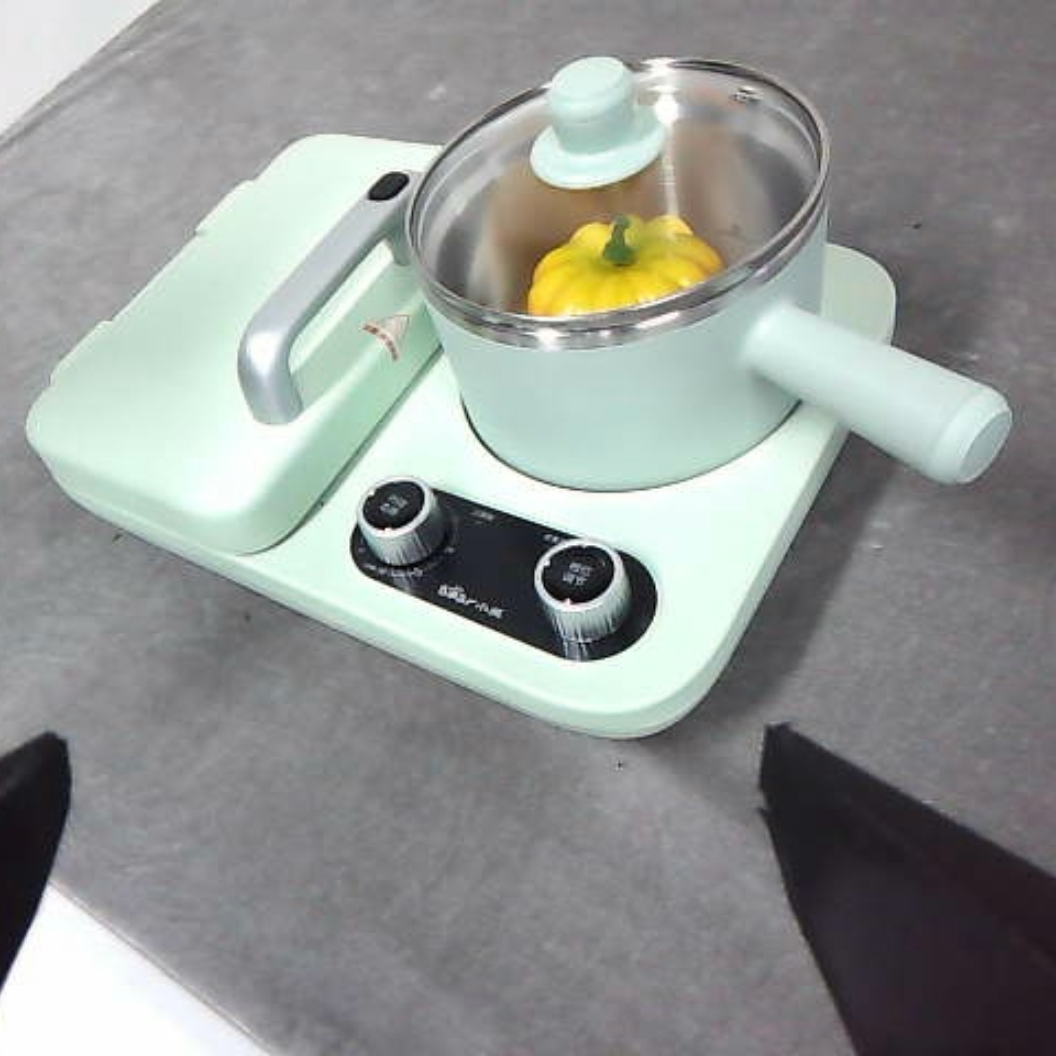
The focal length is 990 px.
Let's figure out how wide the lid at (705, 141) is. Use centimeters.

10 centimeters

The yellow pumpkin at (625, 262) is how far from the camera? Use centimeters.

40 centimeters

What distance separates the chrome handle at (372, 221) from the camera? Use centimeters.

44 centimeters

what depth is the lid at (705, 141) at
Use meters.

0.38 meters

